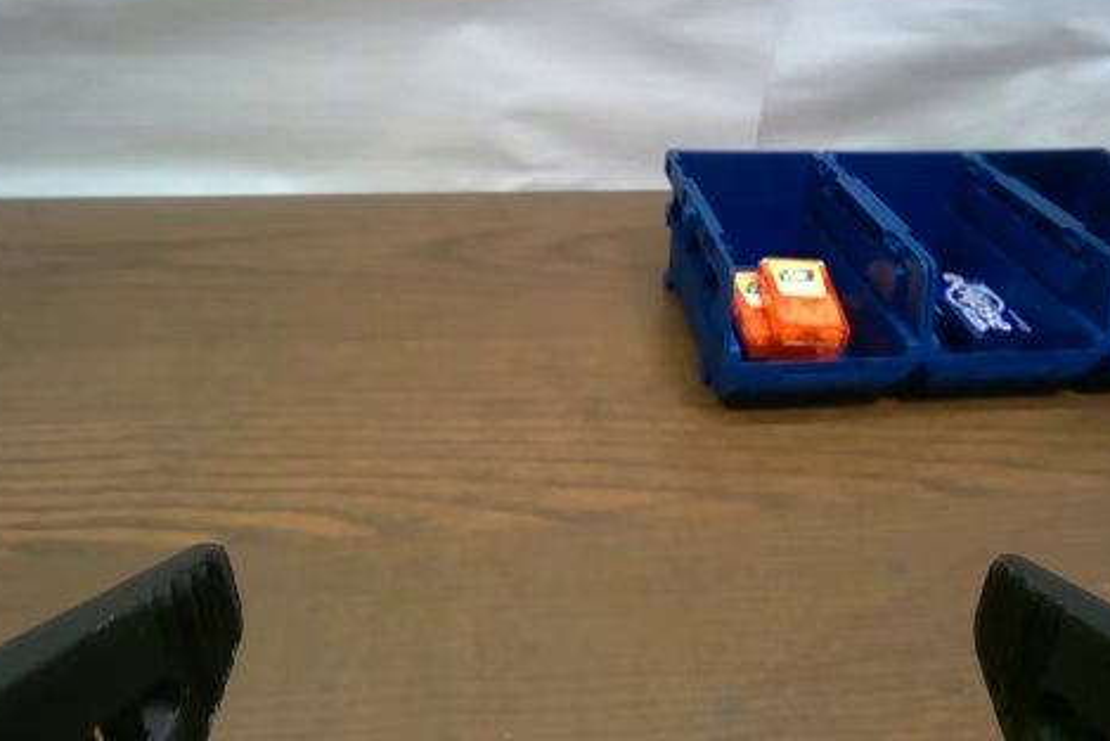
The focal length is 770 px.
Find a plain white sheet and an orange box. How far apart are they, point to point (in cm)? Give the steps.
Plain white sheet: at (126, 41), depth ≈ 52.7 cm
Orange box: at (805, 313), depth ≈ 38.6 cm
Gap across the image ≈ 47.0 cm
Depth gap = 52.7 − 38.6 = 14.1 cm
Straight-line distance = √(gap across the image² + depth gap²) = √(47.0² + 14.1²) = 49.1 cm
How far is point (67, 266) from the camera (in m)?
0.491
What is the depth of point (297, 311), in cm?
45.6
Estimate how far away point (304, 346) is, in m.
0.425
